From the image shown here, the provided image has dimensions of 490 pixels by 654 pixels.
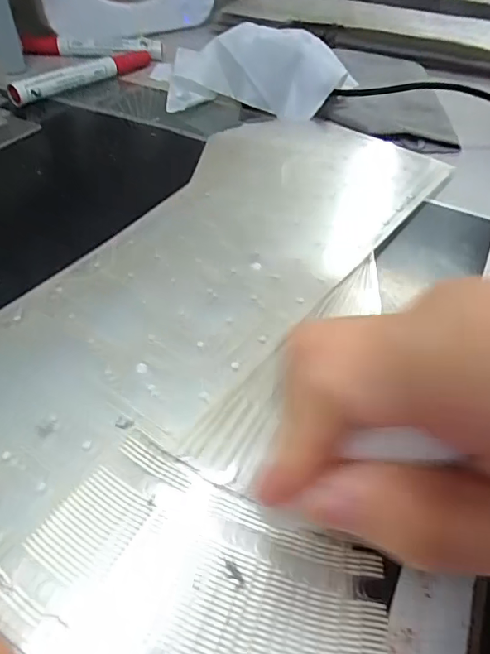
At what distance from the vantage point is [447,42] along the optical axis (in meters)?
0.461

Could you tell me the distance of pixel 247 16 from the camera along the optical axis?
52.3cm

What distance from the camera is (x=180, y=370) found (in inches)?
7.44

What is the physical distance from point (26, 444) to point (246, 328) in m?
0.094

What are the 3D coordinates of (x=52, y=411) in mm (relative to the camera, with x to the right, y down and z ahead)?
(-70, 31, 173)

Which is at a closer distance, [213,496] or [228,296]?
[213,496]

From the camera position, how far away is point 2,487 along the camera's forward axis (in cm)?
15.3

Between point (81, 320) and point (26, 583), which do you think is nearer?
point (26, 583)

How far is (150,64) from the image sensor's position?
0.456 meters

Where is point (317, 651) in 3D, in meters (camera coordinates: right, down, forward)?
(0.020, 0.088, 0.130)

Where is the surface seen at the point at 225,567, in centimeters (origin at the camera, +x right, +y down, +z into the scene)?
(-0.6, 7.1, 14.0)

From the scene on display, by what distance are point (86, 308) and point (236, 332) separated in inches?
2.69

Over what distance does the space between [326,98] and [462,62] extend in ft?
0.637

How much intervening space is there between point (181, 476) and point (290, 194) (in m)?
0.186

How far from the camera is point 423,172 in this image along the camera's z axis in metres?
0.313

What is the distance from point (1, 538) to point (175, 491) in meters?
0.052

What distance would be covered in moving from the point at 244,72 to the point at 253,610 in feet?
1.199

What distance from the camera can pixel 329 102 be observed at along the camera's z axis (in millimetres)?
381

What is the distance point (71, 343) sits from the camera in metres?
0.196

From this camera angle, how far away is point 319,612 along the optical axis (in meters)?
0.135

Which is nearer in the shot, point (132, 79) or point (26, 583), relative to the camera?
point (26, 583)

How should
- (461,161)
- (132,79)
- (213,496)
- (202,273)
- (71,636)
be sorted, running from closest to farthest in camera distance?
1. (71,636)
2. (213,496)
3. (202,273)
4. (461,161)
5. (132,79)

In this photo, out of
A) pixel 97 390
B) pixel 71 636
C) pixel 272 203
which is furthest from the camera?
pixel 272 203
